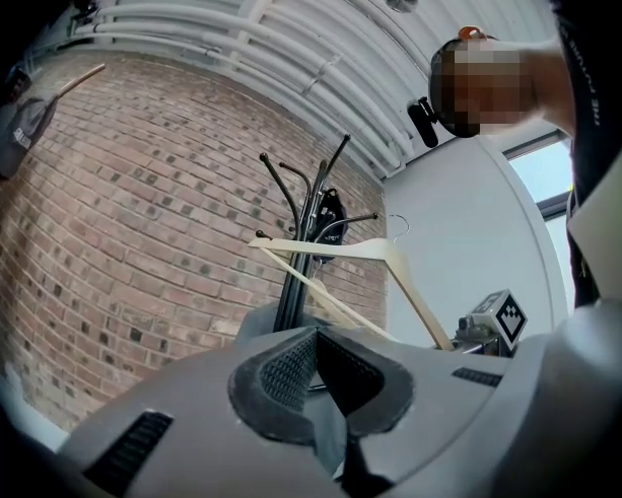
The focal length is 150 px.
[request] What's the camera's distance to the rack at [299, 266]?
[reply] The rack at [299, 266] sits about 36.8 centimeters away.
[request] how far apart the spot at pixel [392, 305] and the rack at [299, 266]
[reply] 99.1 centimeters or so.
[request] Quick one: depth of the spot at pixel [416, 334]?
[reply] 81.8 centimeters from the camera.
